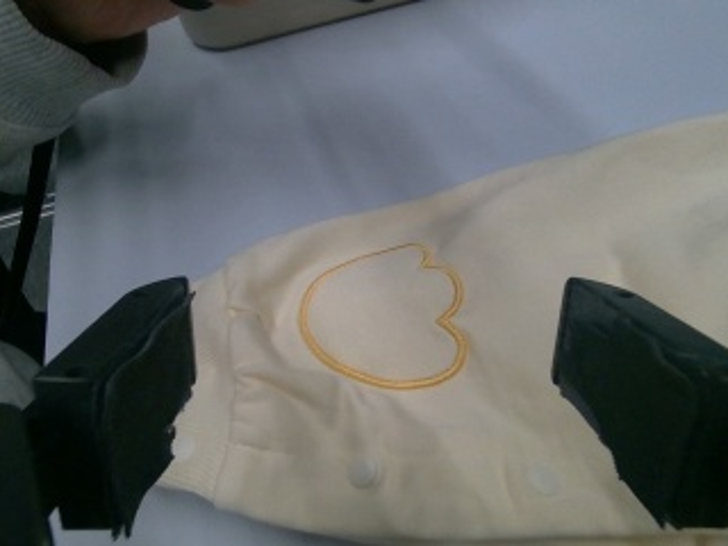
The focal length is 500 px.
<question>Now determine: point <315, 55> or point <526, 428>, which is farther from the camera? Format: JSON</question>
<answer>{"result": "point <315, 55>"}</answer>
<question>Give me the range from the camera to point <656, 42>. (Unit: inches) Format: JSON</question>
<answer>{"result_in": 11.4}</answer>
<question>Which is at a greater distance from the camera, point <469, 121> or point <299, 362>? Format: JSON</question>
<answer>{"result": "point <469, 121>"}</answer>
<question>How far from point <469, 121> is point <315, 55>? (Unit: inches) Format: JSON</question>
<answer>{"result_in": 4.4}</answer>
